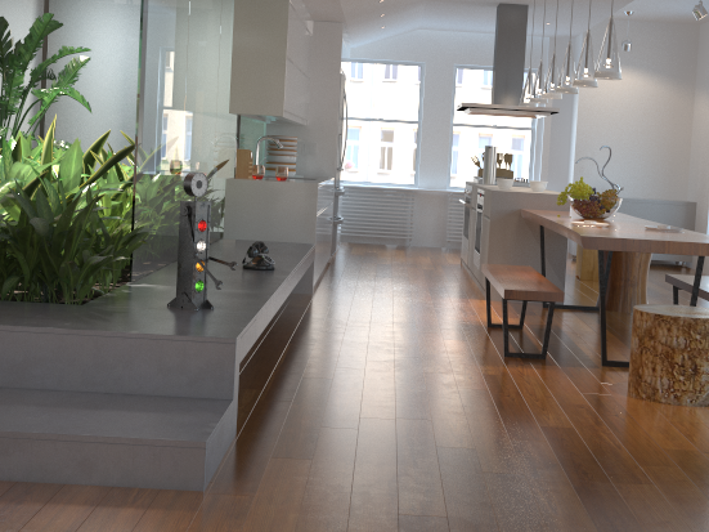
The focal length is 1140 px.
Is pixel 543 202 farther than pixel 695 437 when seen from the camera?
Yes

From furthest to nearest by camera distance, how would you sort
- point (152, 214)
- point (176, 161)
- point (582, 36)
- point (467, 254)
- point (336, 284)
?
point (582, 36) → point (467, 254) → point (336, 284) → point (176, 161) → point (152, 214)

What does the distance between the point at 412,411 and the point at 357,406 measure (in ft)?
0.76

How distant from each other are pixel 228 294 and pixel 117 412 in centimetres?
151

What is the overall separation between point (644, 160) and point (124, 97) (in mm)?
6317

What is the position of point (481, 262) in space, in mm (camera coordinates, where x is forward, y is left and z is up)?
(9037, -1013, 31)

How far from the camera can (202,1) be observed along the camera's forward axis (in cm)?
695

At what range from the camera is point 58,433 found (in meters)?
3.50

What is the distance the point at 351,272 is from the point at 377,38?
12.4 feet

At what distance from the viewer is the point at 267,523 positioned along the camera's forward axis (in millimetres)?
3228

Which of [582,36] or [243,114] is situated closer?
[243,114]

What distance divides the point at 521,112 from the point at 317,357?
5231 mm

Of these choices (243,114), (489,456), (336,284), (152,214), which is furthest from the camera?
(336,284)

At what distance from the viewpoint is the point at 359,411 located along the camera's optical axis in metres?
4.67

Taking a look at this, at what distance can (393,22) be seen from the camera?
11719 mm

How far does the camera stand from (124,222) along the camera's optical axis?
5857 millimetres

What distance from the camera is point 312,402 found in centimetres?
480

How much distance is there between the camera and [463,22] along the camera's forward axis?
1222 cm

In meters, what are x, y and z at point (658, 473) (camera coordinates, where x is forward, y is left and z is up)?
(3.94, -1.05, -0.72)

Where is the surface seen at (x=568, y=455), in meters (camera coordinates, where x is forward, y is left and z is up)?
(4.13, -0.77, -0.69)

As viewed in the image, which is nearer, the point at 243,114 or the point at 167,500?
the point at 167,500

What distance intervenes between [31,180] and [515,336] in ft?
9.67

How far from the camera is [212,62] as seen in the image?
7.48 meters
